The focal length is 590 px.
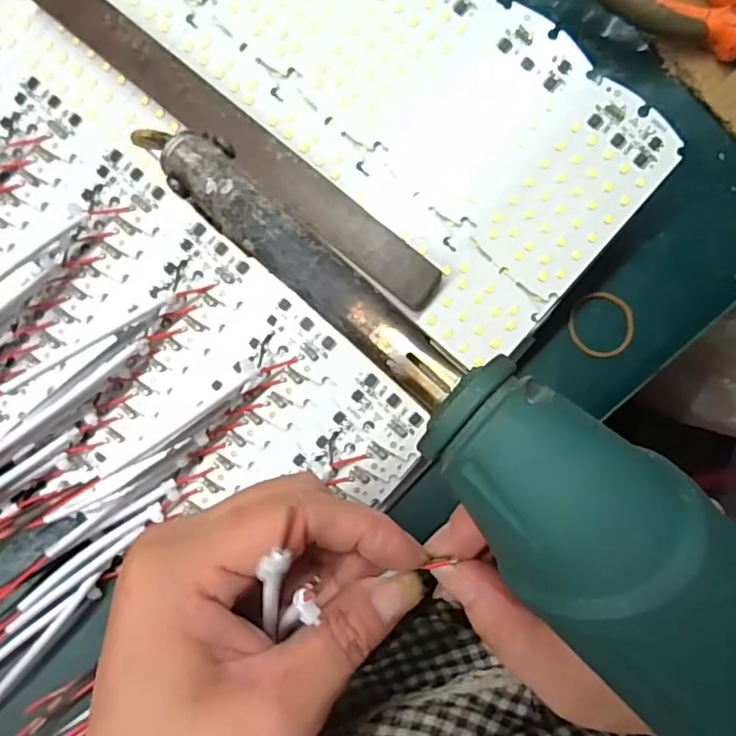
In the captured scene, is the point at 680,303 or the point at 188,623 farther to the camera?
the point at 680,303

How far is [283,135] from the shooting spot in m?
0.265

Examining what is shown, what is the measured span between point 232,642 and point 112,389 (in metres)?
0.153

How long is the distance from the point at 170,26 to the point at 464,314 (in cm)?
18.2

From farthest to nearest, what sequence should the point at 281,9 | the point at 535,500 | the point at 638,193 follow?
1. the point at 281,9
2. the point at 638,193
3. the point at 535,500

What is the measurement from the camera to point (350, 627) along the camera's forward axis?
0.175 meters

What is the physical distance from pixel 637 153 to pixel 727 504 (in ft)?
1.248

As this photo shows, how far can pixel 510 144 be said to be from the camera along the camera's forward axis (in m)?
0.252

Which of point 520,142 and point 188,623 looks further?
point 520,142

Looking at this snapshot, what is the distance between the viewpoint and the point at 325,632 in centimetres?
17.1

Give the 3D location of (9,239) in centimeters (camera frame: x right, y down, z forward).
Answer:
(-16.4, -5.9, 29.2)

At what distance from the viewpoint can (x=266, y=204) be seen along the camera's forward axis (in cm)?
13.3

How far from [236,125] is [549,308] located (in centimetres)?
15.2

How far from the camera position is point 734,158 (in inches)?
11.26

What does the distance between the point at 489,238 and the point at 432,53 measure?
8.1 centimetres

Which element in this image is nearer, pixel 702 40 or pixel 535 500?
pixel 535 500

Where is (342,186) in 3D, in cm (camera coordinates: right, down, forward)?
(-1.0, -7.8, 26.1)

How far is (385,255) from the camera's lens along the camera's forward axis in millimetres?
247

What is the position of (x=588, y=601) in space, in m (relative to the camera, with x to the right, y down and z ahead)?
(0.041, 0.044, 0.105)

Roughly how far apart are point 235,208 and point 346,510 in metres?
0.091

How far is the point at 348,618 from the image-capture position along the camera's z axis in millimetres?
176

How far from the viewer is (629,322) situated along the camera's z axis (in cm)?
28.0

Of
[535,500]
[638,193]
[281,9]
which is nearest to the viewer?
[535,500]
